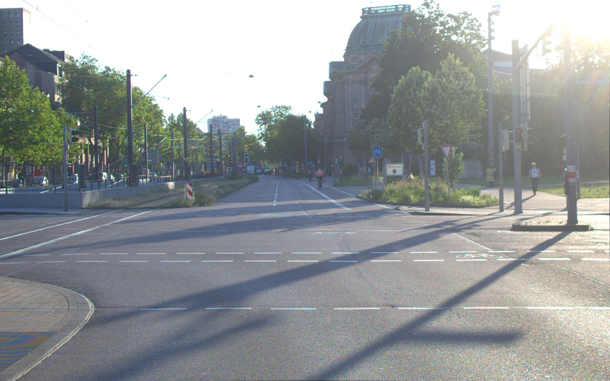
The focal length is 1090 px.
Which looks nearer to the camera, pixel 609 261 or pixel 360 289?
pixel 360 289

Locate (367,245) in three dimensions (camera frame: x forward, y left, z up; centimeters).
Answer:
(2180, -130, -118)

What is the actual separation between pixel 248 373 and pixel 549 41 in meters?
28.7

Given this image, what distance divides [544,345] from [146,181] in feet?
174

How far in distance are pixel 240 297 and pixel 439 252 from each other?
300 inches

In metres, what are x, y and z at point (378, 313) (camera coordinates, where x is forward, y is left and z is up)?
(11.65, -0.81, -1.35)

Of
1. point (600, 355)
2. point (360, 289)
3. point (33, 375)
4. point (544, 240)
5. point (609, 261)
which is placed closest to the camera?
point (33, 375)

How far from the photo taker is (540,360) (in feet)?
29.0

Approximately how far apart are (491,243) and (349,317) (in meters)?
11.4

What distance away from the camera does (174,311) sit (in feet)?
38.8

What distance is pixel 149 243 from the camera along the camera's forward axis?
22.6m

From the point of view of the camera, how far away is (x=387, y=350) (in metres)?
9.22

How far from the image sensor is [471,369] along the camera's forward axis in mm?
8349

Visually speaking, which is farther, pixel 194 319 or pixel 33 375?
pixel 194 319

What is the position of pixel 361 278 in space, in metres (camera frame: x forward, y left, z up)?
(15.49, -0.83, -1.30)

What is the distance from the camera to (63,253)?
805 inches

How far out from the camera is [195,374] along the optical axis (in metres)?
8.21

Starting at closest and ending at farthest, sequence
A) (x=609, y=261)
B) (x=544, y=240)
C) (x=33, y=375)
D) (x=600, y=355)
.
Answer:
(x=33, y=375) → (x=600, y=355) → (x=609, y=261) → (x=544, y=240)

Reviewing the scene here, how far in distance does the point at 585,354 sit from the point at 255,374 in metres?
2.87

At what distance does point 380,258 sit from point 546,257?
9.38ft

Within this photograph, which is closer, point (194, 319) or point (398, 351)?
point (398, 351)

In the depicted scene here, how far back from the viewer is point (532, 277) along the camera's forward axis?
15.4 metres

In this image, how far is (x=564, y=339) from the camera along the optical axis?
32.7 ft
